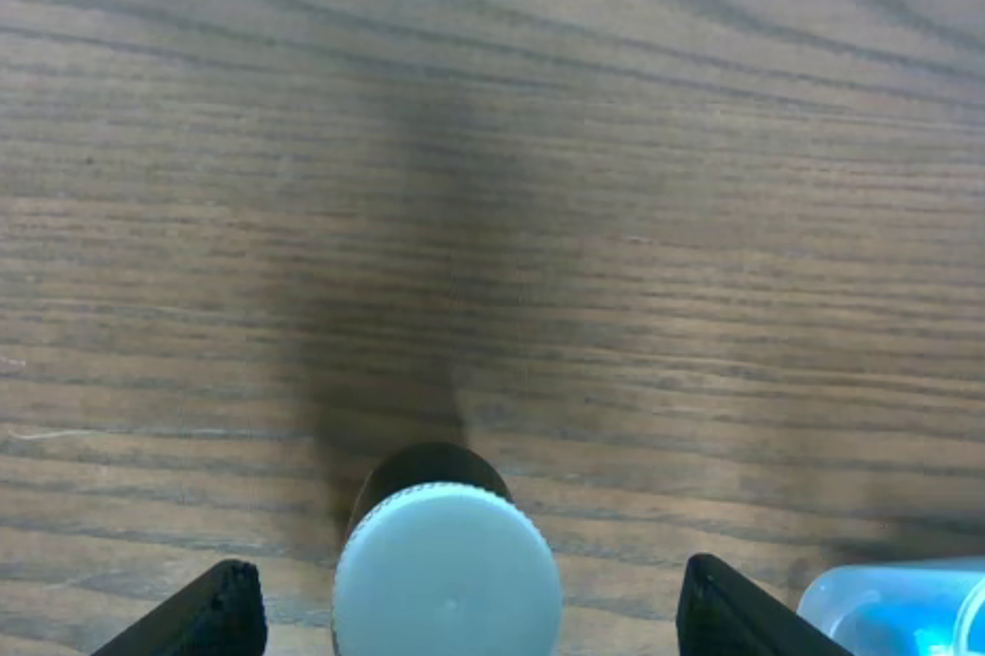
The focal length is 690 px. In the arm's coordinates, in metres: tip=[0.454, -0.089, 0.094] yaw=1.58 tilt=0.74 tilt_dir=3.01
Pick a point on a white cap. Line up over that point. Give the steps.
White cap: at (445, 602)
Where the gripper would land: (447, 593)
Error right in the picture: about -0.002 m
Error up in the picture: about -0.001 m
Picture right, in the arm's axes = (cos(yaw), sin(yaw)) = (cos(1.58), sin(1.58)) = (-0.009, 1.000)
Picture up, in the arm's axes = (-sin(yaw), cos(yaw)) = (-1.000, -0.009)
Move = error right * picture right + error up * picture up = -0.002 * (-0.009, 1.000) + (-0.001) * (-1.000, -0.009) = (0.001, -0.002) m
Goal = tip + move = (0.454, -0.089) + (0.001, -0.002) = (0.455, -0.091) m
Distance to move = sqrt(0.001^2 + (-0.002)^2) = 0.002 m
Lined up already (within 0.02 m)? 0.002 < 0.02, so yes
